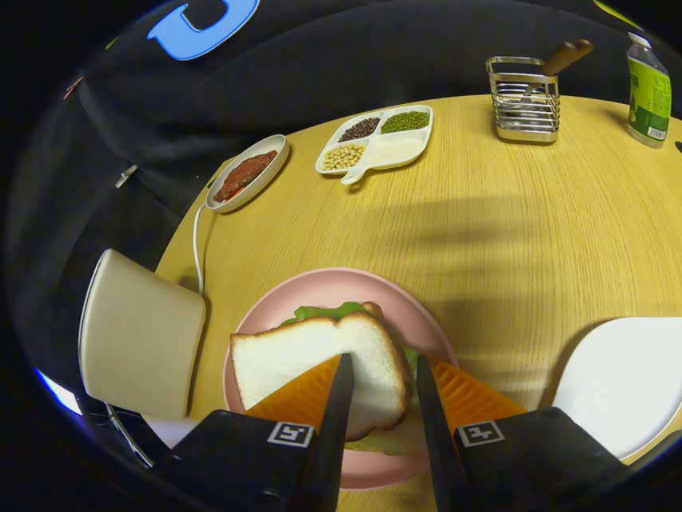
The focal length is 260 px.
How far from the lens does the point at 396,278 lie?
0.209 m

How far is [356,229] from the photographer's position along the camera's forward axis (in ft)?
0.866

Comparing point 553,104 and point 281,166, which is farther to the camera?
point 281,166

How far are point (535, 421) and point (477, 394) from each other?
1.47 inches

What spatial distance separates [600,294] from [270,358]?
241 millimetres

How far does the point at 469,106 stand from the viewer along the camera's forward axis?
30.3 cm

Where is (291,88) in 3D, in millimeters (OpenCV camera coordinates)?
(-124, -395, 434)

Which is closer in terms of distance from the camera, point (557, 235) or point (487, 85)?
point (557, 235)

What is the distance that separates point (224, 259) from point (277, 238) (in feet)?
0.357

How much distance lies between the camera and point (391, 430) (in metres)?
0.119

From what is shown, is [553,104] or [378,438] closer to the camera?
[378,438]

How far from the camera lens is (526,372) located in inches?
4.71

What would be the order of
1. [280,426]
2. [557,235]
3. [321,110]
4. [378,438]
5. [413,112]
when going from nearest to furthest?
[280,426]
[378,438]
[557,235]
[413,112]
[321,110]

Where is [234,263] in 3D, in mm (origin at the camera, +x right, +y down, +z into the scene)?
(-150, 12, 346)

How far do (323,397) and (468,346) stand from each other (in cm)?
10.6

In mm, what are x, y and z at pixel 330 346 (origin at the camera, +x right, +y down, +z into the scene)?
(-8, 66, 159)

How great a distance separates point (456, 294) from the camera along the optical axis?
0.574 ft

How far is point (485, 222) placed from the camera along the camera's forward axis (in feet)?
0.635

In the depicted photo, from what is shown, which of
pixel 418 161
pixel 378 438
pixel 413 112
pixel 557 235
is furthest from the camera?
pixel 413 112

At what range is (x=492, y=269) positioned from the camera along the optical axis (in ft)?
0.557

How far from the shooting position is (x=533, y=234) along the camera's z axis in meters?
0.165

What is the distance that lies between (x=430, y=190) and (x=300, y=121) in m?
0.441

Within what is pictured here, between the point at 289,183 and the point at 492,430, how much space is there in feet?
1.342
